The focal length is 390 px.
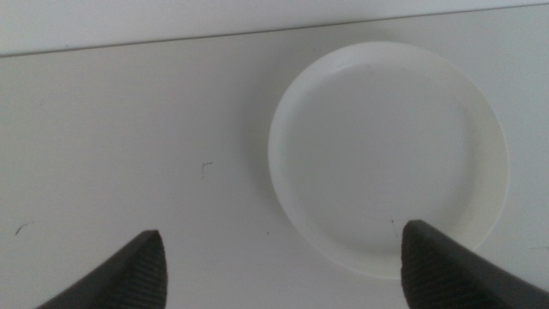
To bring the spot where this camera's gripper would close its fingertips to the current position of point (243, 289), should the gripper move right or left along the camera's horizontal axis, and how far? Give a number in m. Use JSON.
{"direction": "left", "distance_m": 0.028}

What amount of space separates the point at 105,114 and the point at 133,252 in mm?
269

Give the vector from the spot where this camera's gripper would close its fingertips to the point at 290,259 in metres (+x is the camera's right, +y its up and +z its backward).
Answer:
(0.009, -0.052, -0.188)

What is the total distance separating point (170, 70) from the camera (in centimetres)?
34.8

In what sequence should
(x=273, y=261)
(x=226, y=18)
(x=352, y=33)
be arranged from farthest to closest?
(x=352, y=33), (x=226, y=18), (x=273, y=261)

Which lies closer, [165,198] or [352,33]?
[165,198]

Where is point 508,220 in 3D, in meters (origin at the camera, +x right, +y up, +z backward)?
(0.192, -0.054, -0.320)

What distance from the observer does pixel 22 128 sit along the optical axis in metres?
0.333

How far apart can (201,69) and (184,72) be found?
15 mm

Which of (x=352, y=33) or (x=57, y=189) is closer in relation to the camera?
(x=57, y=189)

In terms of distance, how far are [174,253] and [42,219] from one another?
11.0cm

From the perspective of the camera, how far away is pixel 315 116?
33.9 cm

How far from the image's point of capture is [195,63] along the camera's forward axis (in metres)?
0.350

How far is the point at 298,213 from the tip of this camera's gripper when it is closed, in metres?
0.198

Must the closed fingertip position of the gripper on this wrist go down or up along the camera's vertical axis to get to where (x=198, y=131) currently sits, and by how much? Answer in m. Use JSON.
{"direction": "up", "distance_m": 0.051}

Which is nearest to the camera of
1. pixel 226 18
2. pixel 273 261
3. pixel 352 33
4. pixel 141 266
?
pixel 141 266

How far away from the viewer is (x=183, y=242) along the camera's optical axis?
0.309 m

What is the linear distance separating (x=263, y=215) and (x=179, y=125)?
0.106 m

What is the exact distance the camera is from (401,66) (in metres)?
0.352

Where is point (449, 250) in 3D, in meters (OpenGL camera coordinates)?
(0.042, -0.023, -0.094)

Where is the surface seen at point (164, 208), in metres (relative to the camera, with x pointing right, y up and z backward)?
(-0.089, -0.043, -0.316)

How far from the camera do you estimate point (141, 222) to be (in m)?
0.313

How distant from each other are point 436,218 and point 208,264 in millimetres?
187

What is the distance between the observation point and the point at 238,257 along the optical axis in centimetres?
30.7

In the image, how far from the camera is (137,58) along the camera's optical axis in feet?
1.150

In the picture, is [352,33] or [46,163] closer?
[46,163]

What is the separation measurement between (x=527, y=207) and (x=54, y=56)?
1.409 feet
